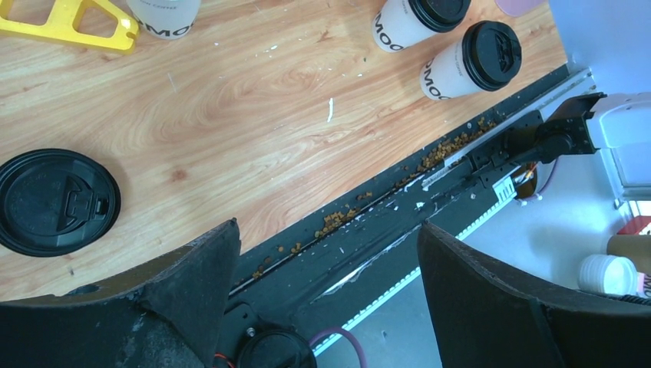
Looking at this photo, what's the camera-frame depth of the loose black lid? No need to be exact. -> 29 cm.
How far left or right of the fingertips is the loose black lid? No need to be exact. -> Left by 24 cm.
